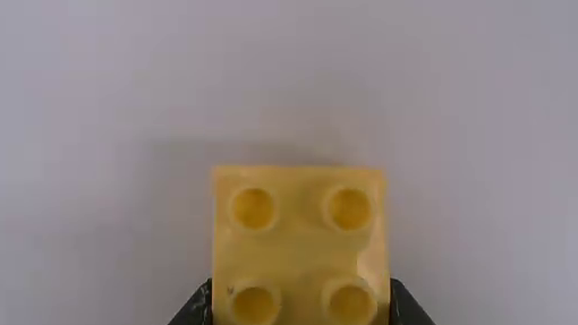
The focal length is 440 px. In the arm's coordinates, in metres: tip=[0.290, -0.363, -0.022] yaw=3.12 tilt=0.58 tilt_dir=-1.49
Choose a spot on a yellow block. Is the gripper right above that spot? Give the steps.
Yellow block: at (302, 255)
Where the gripper would land: (289, 307)
Offset right in the image ≈ 0.004 m
Offset up in the image ≈ 0.013 m
Image right, in the arm's axes = (cos(yaw), sin(yaw)) = (cos(3.12), sin(3.12)) = (-1.000, 0.022)
Image up, in the arm's axes = (-sin(yaw), cos(yaw)) = (-0.022, -1.000)
Move = offset right · image right + offset up · image up = 0.004 · (-1.000, 0.022) + 0.013 · (-0.022, -1.000) = (-0.004, -0.013) m
Target = tip + move = (0.290, -0.363) + (-0.004, -0.013) = (0.286, -0.376) m
Length of the move = √((-0.004)² + (-0.013)²) = 0.014 m
Lined up (within 0.02 m)? 0.014 < 0.02, so yes
